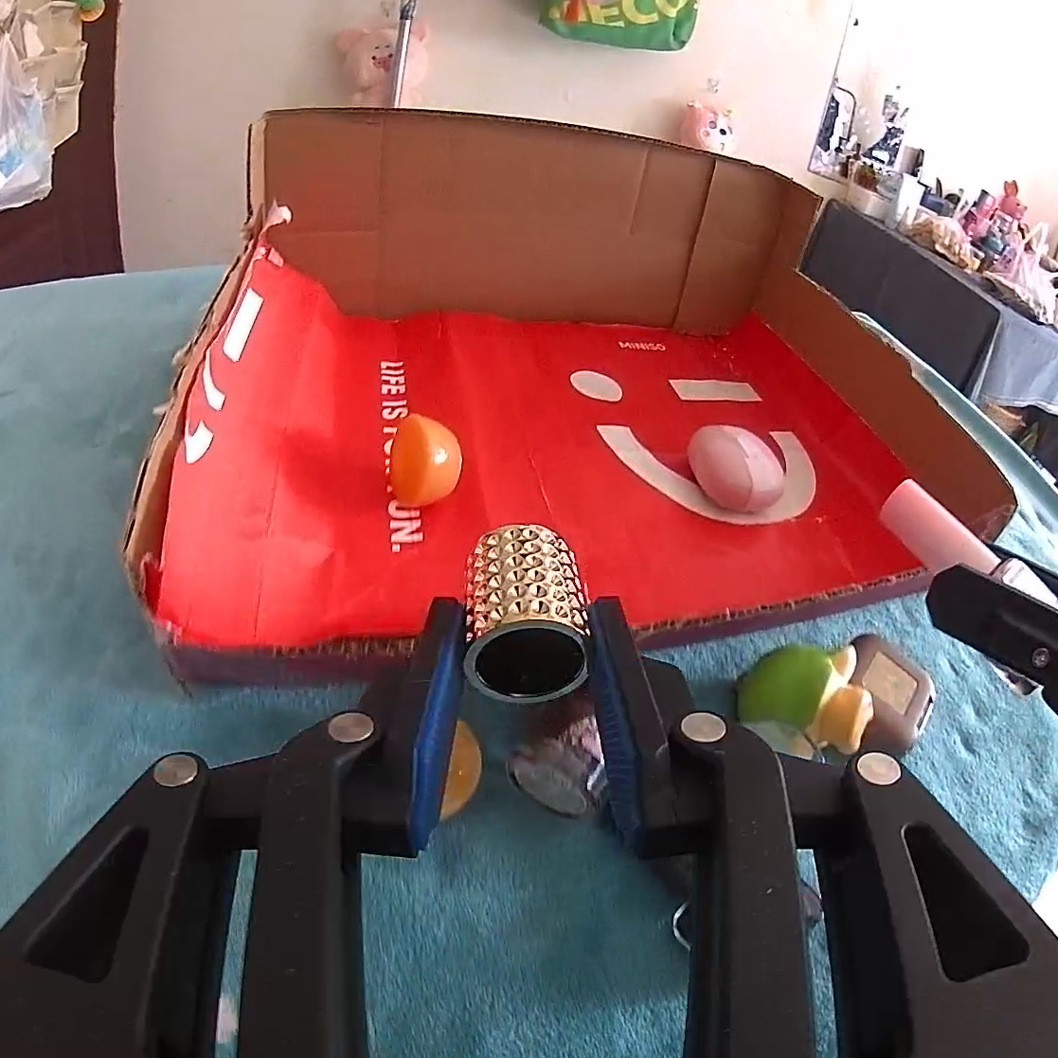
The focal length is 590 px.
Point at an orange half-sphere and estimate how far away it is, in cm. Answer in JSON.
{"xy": [422, 457], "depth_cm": 22.7}
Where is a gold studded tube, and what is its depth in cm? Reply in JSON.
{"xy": [528, 606], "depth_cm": 10.9}
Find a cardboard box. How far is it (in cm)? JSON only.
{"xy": [528, 222], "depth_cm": 34.3}
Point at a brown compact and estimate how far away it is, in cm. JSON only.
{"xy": [891, 691], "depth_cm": 18.2}
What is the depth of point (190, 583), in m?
0.156
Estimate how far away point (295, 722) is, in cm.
16.1
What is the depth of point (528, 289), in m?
0.373
